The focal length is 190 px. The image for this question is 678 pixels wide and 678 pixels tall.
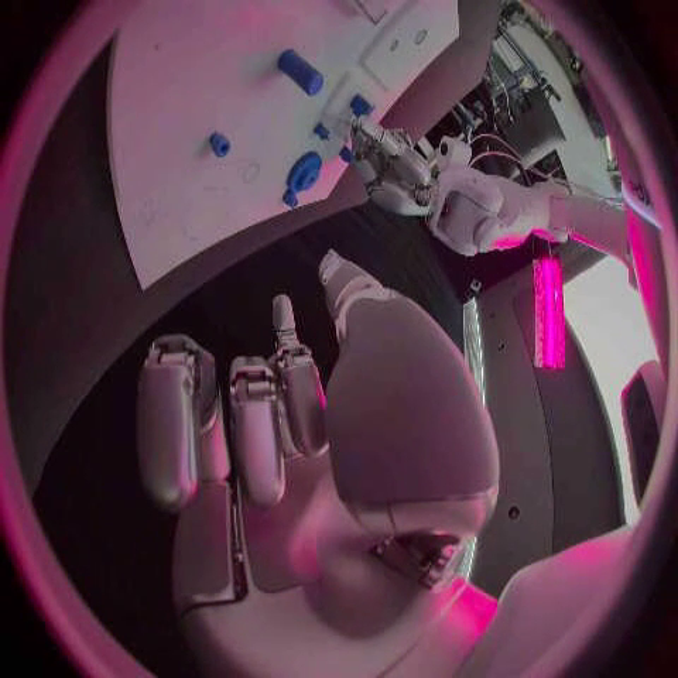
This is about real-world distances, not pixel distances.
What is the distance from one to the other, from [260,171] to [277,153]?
27 mm

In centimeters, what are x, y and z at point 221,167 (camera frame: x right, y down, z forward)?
(-10.9, -13.2, 13.6)

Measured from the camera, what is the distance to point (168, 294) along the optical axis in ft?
0.706

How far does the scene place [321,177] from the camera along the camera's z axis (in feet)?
1.017

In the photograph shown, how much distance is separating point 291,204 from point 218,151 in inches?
7.54

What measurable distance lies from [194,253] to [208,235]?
0.026 metres

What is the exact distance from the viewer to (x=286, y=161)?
0.675ft

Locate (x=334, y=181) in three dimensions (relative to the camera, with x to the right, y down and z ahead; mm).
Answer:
(0, -281, 369)

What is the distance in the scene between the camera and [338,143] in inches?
9.83

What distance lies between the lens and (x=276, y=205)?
0.276 m

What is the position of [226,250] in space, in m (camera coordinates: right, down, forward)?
(-0.190, -0.125, 0.292)

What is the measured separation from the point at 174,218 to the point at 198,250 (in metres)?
0.071

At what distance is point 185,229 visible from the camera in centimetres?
15.5

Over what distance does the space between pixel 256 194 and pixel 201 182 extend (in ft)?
0.314

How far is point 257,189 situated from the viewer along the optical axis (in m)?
0.210

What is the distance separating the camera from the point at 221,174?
14.3 centimetres

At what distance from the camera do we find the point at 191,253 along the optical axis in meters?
0.190
